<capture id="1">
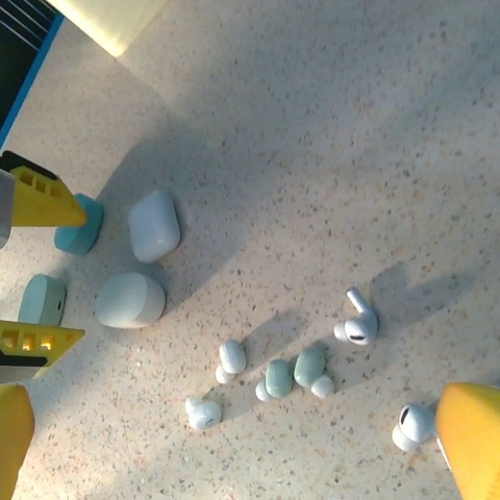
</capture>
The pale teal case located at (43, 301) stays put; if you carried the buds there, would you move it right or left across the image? left
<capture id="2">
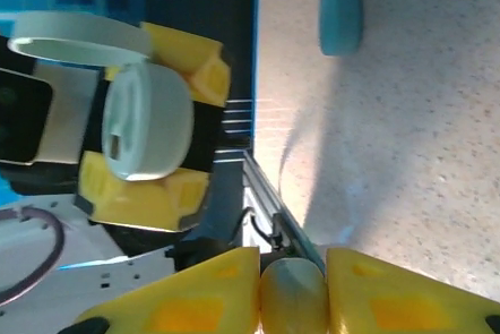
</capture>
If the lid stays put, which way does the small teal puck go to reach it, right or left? left
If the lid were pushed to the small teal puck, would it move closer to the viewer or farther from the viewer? farther
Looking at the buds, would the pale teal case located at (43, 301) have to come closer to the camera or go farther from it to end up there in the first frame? closer
